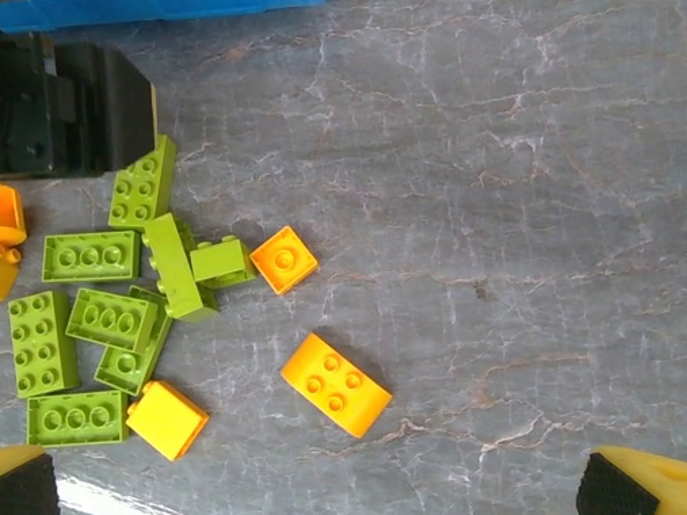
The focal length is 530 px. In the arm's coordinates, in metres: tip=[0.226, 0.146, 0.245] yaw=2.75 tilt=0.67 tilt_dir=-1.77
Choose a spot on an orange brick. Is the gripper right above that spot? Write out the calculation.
Orange brick: pixel (336, 384)
Where the gripper would land: (373, 408)
Error right in the image ≈ -0.020 m
Error up in the image ≈ 0.014 m
Image right, in the arm's axes = (cos(yaw), sin(yaw)) = (cos(2.75), sin(2.75)) = (-0.924, 0.382)
Image up, in the arm's axes = (-sin(yaw), cos(yaw)) = (-0.382, -0.924)
Move = error right × image right + error up × image up = -0.020 × (-0.924, 0.382) + 0.014 × (-0.382, -0.924) = (0.013, -0.021) m
New position = tip + move = (0.226, 0.146) + (0.013, -0.021) = (0.239, 0.125) m
Length of the move = √(0.013² + (-0.021)²) = 0.025 m
Lined up (within 0.02 m)? 0.025 ≥ 0.02, so no
